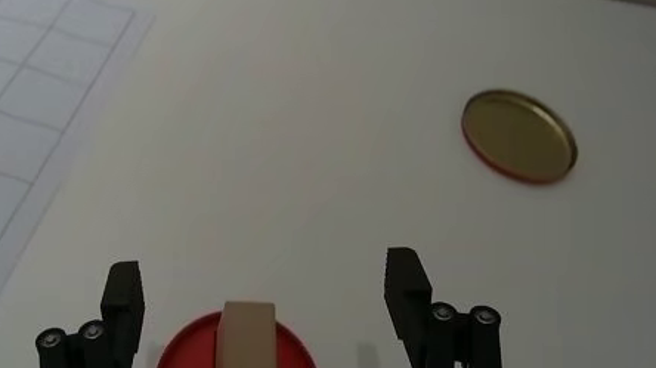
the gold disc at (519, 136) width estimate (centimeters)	6
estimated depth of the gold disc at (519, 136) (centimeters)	33
